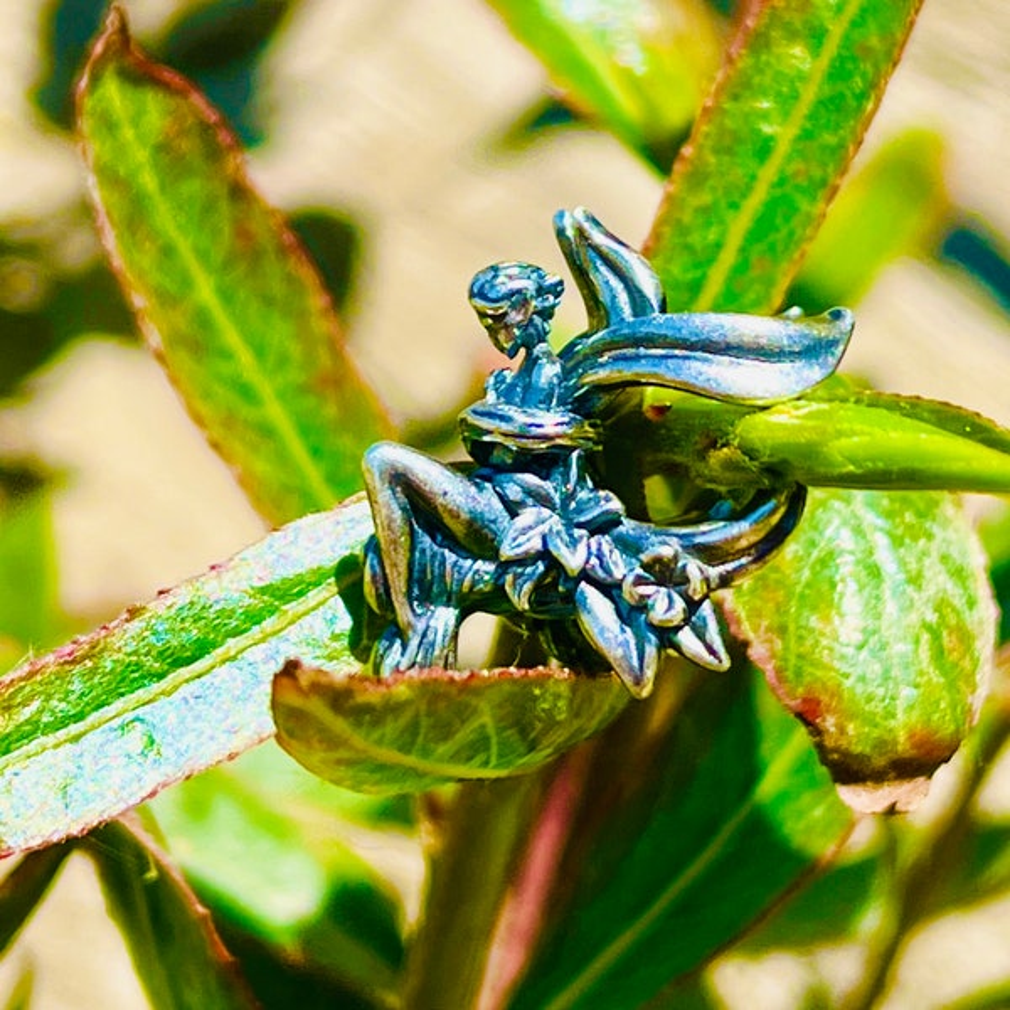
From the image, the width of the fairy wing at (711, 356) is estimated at 0.3 cm.
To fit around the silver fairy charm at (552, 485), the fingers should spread 1.9 cm.
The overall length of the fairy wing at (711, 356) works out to 1.1 cm.
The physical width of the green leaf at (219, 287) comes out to 0.8 cm.
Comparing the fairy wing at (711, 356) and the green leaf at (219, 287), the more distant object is the green leaf.
